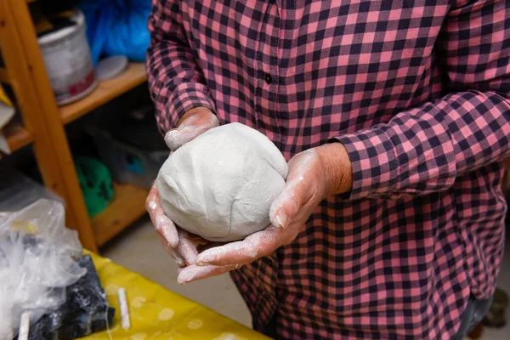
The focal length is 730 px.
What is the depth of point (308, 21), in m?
1.029
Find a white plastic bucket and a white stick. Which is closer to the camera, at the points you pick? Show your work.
White plastic bucket: at (69, 61), depth ≈ 165.9 cm
White stick: at (124, 308), depth ≈ 117.1 cm
Compare the depths: 117.1 < 165.9
Closer to the camera: white stick
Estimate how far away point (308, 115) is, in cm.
106.0
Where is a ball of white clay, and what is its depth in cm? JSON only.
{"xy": [223, 182], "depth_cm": 102.6}
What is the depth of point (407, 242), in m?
1.116
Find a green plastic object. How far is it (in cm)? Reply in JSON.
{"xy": [94, 184], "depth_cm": 203.1}
